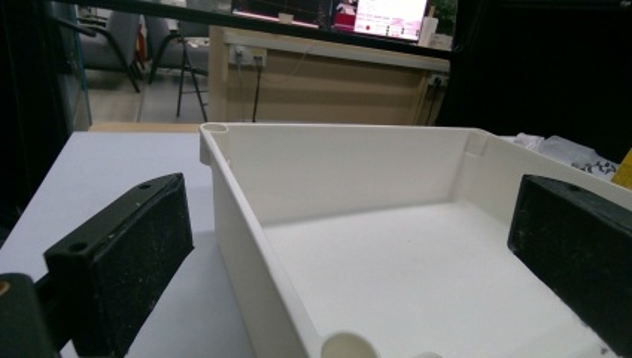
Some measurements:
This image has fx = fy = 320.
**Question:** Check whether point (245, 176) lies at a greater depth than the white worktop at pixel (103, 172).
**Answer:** no

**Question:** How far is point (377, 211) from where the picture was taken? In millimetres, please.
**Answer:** approximately 321mm

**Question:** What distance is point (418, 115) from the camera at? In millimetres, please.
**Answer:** approximately 1861mm

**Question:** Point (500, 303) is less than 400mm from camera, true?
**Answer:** yes

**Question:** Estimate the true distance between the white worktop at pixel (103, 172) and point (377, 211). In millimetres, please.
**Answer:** approximately 272mm

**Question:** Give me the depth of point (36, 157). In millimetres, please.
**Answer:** approximately 1074mm

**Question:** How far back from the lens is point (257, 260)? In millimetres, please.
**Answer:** approximately 125mm

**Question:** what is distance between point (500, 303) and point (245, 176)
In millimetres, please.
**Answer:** approximately 209mm

